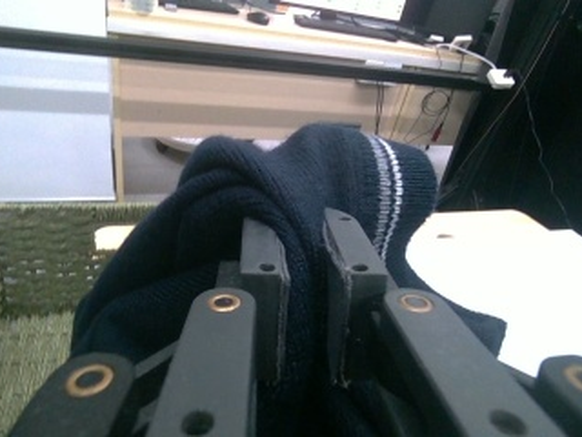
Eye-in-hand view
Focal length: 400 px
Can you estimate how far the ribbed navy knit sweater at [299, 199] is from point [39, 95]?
about 1.37 m

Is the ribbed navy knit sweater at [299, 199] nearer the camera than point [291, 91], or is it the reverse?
the ribbed navy knit sweater at [299, 199]

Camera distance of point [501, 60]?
about 1.46 m

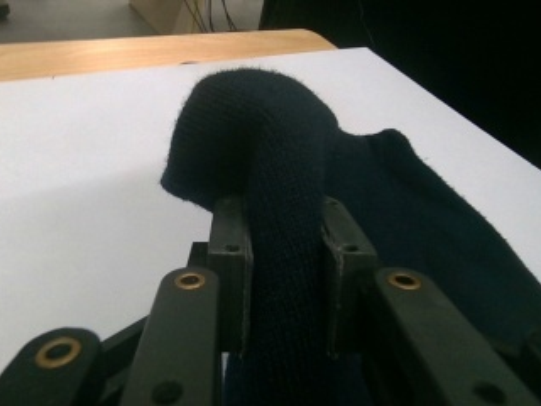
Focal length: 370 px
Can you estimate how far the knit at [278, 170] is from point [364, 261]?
about 0.03 m

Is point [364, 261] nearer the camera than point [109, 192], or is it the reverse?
point [364, 261]

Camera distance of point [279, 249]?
about 0.09 m

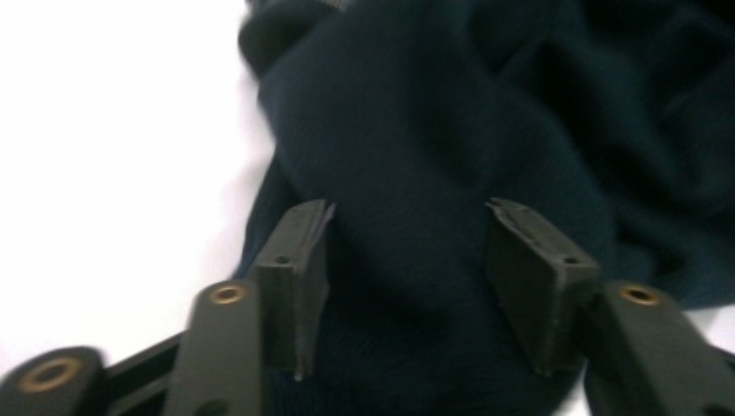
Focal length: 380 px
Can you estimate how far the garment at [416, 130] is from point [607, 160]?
about 0.10 m

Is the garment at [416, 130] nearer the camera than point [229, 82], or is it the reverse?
the garment at [416, 130]

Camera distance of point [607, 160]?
about 0.16 m

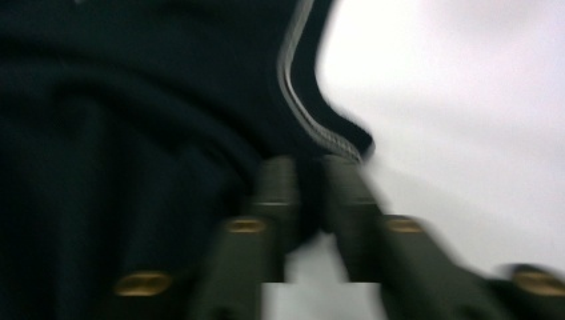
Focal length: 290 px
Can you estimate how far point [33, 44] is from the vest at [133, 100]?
about 0.11 m

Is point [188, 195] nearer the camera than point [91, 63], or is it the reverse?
point [188, 195]

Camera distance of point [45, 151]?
about 0.16 m

